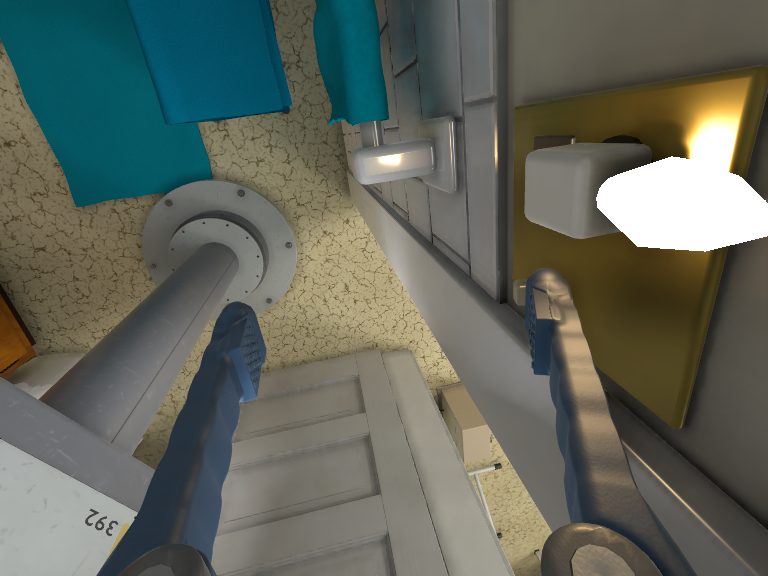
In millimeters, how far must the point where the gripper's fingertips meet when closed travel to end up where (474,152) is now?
139

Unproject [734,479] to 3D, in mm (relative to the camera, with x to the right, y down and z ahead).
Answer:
(113, 62, 118)

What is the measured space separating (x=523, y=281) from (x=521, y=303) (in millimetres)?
11

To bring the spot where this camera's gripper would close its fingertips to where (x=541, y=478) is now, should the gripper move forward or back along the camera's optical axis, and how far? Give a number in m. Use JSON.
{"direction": "forward", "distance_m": 0.042}

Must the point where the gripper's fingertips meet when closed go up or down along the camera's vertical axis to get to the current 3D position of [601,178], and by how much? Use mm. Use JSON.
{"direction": "up", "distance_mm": 47}

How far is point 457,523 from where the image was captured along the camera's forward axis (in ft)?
3.10

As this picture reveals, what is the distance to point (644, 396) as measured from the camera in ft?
0.47

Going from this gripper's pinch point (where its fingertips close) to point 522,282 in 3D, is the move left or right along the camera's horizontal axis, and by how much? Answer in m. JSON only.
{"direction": "right", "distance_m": 0.064}

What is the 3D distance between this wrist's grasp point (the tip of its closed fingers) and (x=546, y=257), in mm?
89

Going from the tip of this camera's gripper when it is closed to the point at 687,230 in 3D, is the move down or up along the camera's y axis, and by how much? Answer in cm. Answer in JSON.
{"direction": "up", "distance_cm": 2.6}

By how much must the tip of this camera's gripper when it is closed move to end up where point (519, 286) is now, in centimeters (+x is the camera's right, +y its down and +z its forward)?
(6.1, -1.3, -0.4)

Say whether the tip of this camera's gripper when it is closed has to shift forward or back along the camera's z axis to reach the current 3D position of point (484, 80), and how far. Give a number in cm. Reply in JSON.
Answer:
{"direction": "forward", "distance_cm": 3.7}

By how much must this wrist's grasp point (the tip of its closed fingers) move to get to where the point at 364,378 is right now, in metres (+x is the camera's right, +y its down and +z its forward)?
(-0.082, 0.355, 1.311)

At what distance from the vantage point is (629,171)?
0.11 meters

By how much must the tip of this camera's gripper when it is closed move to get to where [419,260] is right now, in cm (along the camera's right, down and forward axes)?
(3.9, -4.5, 25.6)

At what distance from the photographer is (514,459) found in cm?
25.5

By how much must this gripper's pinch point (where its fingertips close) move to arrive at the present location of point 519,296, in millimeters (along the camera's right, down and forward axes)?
(62, -9, -2)

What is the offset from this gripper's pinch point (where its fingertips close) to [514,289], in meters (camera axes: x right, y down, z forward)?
(0.061, -0.012, 0.001)
